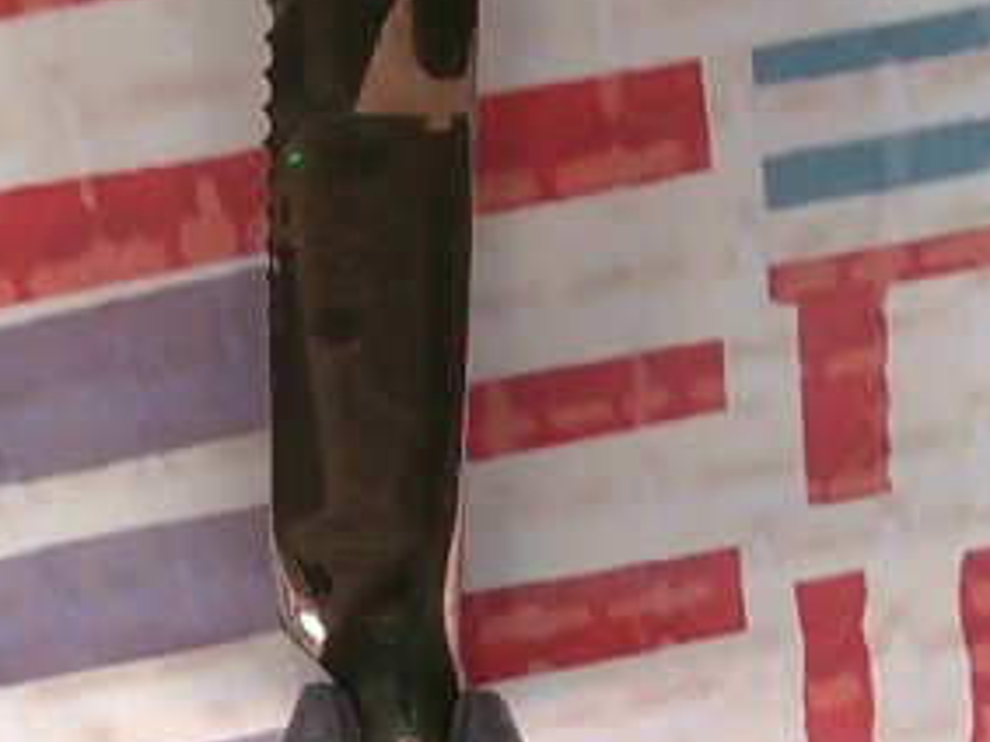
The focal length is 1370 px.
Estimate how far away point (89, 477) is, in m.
0.143
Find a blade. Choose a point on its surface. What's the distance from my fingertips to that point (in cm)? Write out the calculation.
Where the fingertips would meet: at (409, 714), depth ≈ 14.9 cm
Blade: at (372, 8), depth ≈ 12.3 cm
Ahead = object depth - fingertip depth = 12.3 - 14.9 = -2.6 cm
Right of the fingertips ≈ -0.3 cm
Down from the fingertips ≈ -6.6 cm
Straight-line distance = sqrt(ahead^2 + right^2 + down^2) = sqrt((-2.6)^2 + (-0.3)^2 + (-6.6)^2) = 7.1 cm
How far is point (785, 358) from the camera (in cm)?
14.0
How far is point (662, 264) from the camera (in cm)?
13.6
